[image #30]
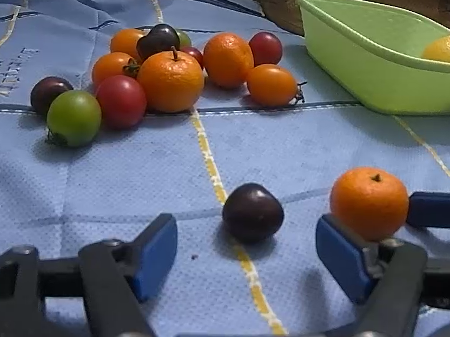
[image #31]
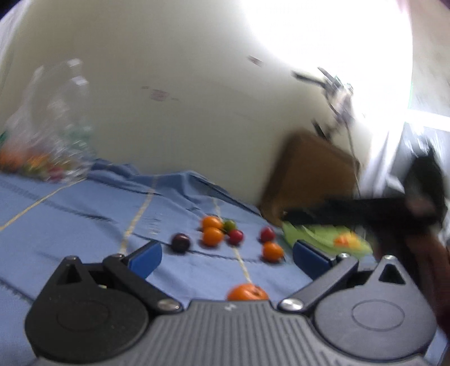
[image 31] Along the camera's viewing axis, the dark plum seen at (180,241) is 0.25 m out.
